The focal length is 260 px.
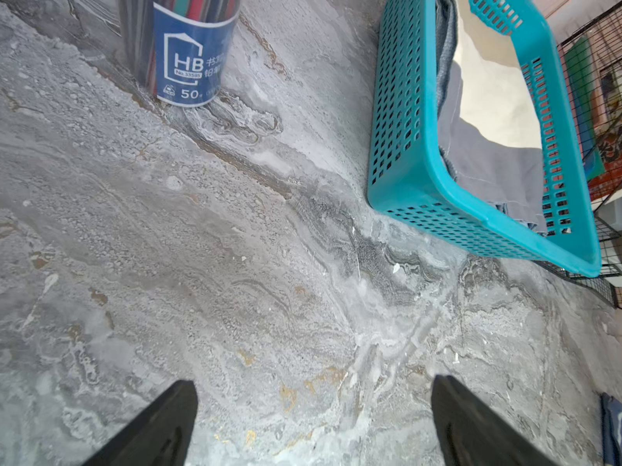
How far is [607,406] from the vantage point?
39.2 cm

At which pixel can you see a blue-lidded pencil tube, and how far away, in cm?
[186,53], 16.0 cm

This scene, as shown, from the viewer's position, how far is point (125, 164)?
0.178 m

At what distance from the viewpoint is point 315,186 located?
0.245m

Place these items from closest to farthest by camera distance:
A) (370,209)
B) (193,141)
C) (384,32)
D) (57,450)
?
(57,450), (193,141), (370,209), (384,32)

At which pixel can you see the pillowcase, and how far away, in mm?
(493, 113), 297 mm

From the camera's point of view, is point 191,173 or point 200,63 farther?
point 191,173

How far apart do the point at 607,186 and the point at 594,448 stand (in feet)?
1.154

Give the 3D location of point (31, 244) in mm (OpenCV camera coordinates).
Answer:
(-155, 6, 148)

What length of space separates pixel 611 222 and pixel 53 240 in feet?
2.100

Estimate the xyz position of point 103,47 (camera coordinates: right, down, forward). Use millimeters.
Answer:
(-147, -123, 190)

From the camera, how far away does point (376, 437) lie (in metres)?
0.216

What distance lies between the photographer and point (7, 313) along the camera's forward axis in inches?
5.41

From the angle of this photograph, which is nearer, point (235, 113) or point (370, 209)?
point (235, 113)

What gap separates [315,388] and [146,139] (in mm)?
213

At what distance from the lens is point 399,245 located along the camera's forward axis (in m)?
0.277

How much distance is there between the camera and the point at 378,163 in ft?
0.827

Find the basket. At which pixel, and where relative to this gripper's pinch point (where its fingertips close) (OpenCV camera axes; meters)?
(403, 120), offset (0.078, -0.141, 0.129)

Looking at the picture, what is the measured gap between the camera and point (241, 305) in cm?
19.1

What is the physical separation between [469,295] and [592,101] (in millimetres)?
290
